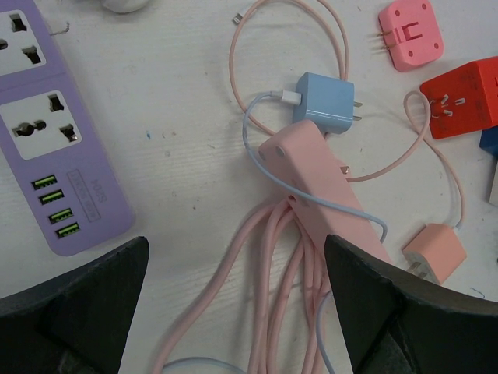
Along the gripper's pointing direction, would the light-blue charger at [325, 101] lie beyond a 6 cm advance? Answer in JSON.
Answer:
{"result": true}
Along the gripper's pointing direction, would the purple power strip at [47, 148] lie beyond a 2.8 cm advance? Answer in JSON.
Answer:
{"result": true}
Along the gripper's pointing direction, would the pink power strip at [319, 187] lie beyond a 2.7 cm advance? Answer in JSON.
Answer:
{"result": true}
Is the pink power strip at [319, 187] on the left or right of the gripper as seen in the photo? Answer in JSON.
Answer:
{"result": "right"}
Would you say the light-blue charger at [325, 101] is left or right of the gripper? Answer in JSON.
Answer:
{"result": "right"}
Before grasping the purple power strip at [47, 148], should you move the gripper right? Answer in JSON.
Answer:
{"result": false}
